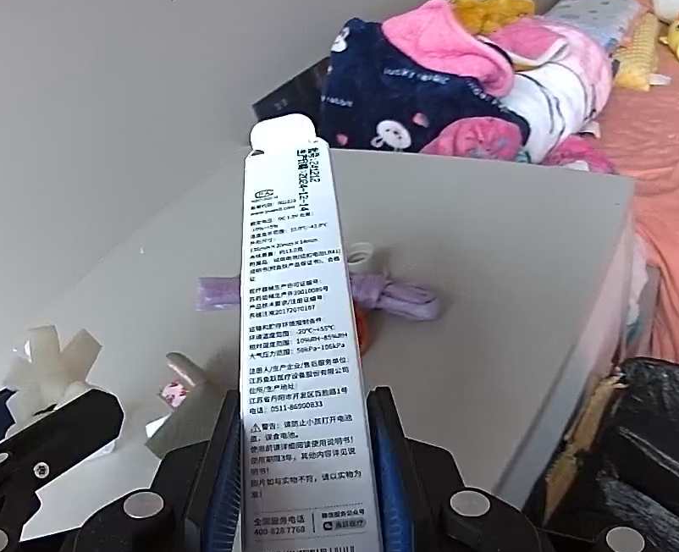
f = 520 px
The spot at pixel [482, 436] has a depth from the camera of 10 inches.
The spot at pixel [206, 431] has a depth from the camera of 11 inches.
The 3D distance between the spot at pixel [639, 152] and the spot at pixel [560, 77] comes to 9 inches.
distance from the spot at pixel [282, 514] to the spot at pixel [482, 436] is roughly 7 inches
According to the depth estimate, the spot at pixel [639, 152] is 33 inches from the camera.
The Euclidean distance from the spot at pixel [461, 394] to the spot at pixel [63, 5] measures 21 inches.
